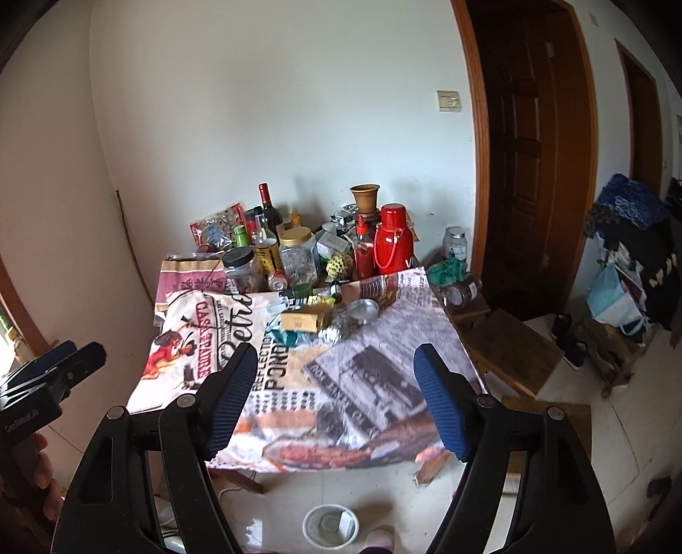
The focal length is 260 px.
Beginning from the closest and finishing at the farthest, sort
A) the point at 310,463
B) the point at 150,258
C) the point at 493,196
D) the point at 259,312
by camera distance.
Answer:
the point at 310,463 → the point at 259,312 → the point at 150,258 → the point at 493,196

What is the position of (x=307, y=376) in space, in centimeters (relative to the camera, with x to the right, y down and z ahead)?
(-5.0, 18.5, 48.6)

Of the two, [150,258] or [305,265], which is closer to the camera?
[305,265]

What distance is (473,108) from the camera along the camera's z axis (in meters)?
0.722

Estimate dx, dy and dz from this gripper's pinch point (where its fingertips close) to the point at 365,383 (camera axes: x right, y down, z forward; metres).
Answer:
(0.058, 0.148, 0.322)

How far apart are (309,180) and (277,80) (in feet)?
1.313

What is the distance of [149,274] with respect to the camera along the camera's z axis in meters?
1.067

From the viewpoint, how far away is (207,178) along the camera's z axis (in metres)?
0.871

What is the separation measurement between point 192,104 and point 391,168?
2.592 ft

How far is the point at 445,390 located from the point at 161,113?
1.168 metres

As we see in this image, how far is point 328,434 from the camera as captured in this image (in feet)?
1.232

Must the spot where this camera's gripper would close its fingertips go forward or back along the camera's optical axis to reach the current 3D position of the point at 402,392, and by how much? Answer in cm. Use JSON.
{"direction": "forward", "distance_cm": 29.0}

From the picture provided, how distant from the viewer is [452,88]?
0.692 meters

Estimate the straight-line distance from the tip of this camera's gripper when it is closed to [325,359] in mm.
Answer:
408

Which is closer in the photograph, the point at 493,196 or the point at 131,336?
the point at 131,336

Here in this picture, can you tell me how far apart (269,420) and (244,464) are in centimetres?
18.3

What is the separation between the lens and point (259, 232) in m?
0.799

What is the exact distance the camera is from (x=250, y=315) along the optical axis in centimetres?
67.9

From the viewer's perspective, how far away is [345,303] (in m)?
0.665

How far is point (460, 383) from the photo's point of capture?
0.083 m

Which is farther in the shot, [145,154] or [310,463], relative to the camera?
[145,154]

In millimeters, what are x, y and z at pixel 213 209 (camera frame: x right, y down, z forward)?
(-475, -285, 939)

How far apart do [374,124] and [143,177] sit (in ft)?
3.121

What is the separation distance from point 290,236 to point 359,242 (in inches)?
7.48

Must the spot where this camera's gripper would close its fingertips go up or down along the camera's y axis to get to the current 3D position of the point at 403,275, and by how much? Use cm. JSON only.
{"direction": "up", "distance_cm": 5.2}

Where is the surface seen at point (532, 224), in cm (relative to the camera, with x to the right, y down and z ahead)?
(137.0, -39.5, 139.7)

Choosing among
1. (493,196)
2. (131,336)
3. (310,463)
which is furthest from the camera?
(493,196)
